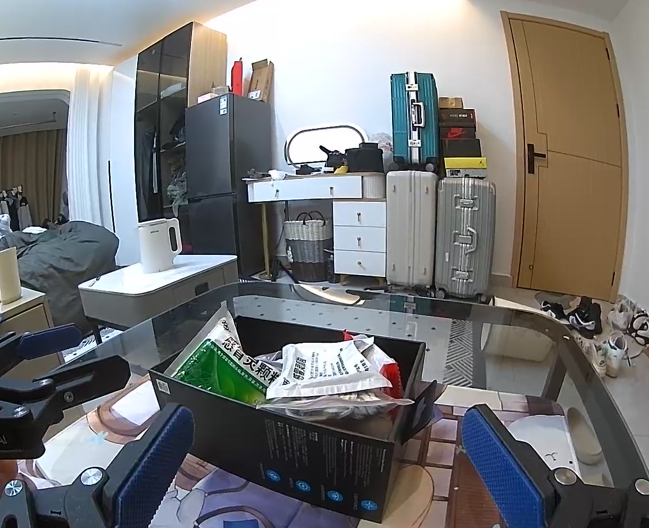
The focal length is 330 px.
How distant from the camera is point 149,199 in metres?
2.738

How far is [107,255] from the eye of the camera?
166.9cm

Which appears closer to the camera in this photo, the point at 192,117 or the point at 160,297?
the point at 160,297

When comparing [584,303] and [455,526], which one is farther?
[584,303]

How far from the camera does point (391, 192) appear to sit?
6.147ft

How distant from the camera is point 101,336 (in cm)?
130.1

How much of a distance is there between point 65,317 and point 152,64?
8.345 feet

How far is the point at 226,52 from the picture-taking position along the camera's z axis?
8.431 ft

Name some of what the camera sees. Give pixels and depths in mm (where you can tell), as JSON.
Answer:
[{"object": "white packet", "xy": [329, 371]}, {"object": "green packet", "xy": [228, 369], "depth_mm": 205}, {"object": "black cardboard box", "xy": [313, 454], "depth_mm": 154}]

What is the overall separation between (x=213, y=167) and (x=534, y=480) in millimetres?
2545

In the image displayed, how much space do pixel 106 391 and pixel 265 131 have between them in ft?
8.742

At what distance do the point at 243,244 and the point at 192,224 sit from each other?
521mm

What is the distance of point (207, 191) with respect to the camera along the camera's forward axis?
2.374 m

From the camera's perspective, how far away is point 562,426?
212 mm

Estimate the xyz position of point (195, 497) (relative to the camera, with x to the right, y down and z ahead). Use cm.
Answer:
(-9.0, 15.3, 16.7)

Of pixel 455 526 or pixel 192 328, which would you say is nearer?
pixel 455 526

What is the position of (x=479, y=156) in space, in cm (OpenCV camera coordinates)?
(91.1, -67.4, 173.3)

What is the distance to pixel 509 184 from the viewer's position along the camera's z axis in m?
1.985
